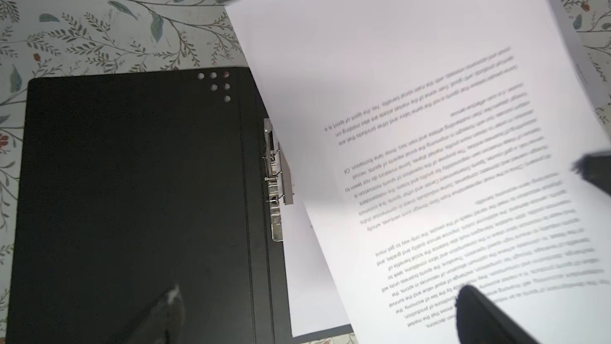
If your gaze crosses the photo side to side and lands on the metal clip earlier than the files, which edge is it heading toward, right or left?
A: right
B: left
A
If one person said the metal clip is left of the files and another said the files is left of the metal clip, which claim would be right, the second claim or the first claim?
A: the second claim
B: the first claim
B
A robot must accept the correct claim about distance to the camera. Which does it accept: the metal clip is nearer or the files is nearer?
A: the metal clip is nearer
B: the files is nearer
B
